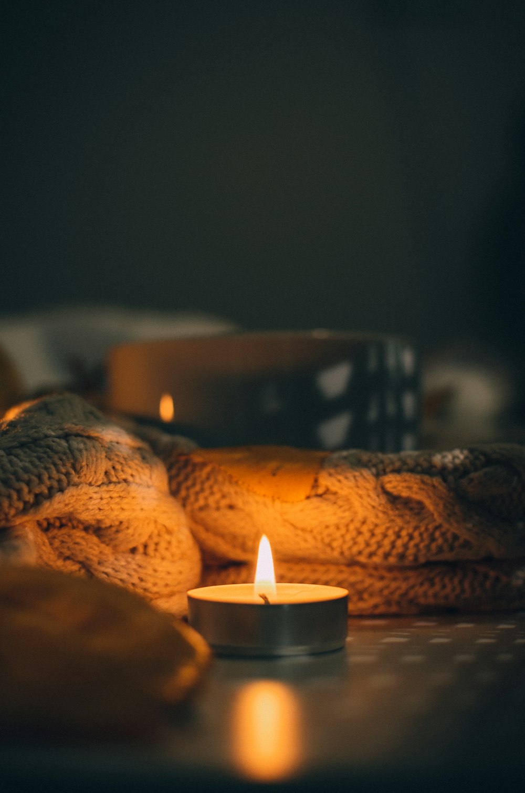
Input: i need the depth for the lit tealight candle at [269, 615]
a. 9.5 inches
b. 17.7 inches
Output: a.
Input: i need the depth for the blurred ceramic candle holder at [274, 389]
a. 12.9 inches
b. 60.0 inches
c. 27.9 inches
d. 6.0 inches
Output: a.
Input: Quick question, how long is the blurred ceramic candle holder at [274, 389]?
a. 7.3 inches
b. 4.1 inches
Output: b.
Input: To pick up the lit tealight candle at [269, 615], how wide is it across?
a. 1.5 inches
b. 3.0 inches
Output: a.
